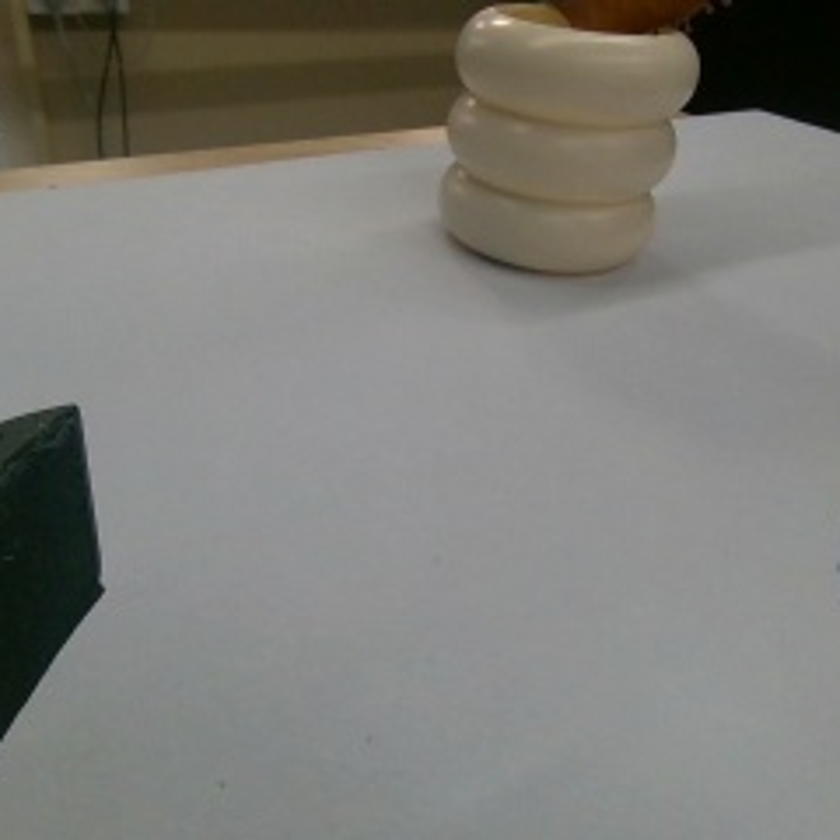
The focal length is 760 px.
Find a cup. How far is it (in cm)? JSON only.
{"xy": [568, 145], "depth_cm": 31.0}
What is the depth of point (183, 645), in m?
0.17
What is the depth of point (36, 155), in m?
1.54
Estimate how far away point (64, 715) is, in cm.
15.3
